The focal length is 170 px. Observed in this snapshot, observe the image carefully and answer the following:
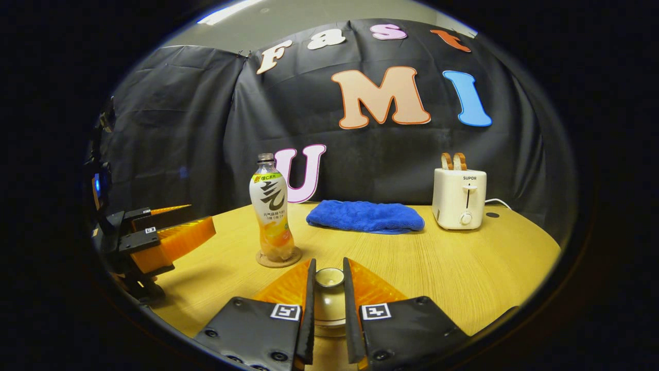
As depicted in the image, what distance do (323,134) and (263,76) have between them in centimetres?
74.5

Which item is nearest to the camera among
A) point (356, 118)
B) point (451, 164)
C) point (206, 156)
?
point (451, 164)

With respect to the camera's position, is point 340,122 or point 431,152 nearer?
point 431,152

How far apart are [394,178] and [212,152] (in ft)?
3.763

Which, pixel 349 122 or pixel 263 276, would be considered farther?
pixel 349 122

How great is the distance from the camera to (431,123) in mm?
492

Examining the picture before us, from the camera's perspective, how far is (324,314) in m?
0.082

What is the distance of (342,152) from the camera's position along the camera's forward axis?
679 millimetres

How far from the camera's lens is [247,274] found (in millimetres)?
211

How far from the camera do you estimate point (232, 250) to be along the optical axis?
0.290 meters

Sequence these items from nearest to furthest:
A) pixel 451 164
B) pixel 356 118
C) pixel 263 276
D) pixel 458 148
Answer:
1. pixel 263 276
2. pixel 451 164
3. pixel 458 148
4. pixel 356 118

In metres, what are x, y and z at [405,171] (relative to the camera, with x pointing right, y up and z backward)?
(0.290, 0.078, -0.587)

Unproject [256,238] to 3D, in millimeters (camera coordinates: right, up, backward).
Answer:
(-183, -138, -363)

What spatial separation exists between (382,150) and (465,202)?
39.7cm

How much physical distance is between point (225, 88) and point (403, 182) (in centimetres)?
144.4

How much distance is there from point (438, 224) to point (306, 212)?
1.475 ft

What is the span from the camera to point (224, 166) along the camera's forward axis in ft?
3.452

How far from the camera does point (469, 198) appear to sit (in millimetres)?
279

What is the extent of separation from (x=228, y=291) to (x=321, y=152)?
26.09 inches

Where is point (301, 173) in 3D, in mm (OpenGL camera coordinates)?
(-136, 85, -775)

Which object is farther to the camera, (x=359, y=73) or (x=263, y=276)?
(x=359, y=73)

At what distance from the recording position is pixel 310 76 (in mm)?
659

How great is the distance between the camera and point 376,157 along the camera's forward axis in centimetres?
62.4
